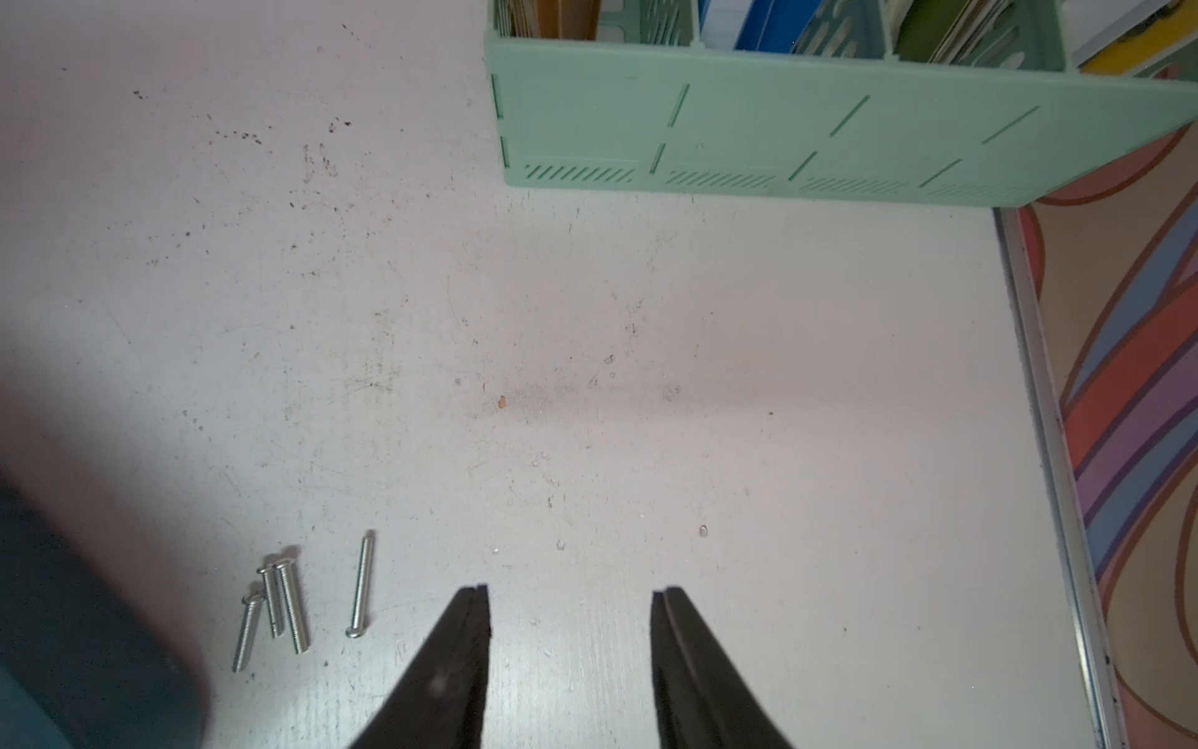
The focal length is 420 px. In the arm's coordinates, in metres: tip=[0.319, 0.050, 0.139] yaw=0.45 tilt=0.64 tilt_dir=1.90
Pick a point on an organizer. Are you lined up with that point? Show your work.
Organizer: pixel (659, 113)
Where the gripper would land if lowered vertically: (559, 520)
Offset right in the image ≈ 0.041 m
Offset up in the image ≈ 0.178 m
Image right, in the arm's axes = (cos(yaw), sin(yaw)) = (cos(0.45), sin(0.45)) = (0.900, 0.435)
Image up, in the arm's axes = (-sin(yaw), cos(yaw)) = (-0.435, 0.900)
Move = offset right · image right + offset up · image up = 0.041 · (0.900, 0.435) + 0.178 · (-0.435, 0.900) = (-0.041, 0.178) m
Target = tip + move = (0.319, 0.050) + (-0.041, 0.178) = (0.278, 0.228) m
Distance to move = √((-0.041)² + 0.178²) = 0.183 m
Lined up (within 0.02 m)? 0.183 ≥ 0.02, so no
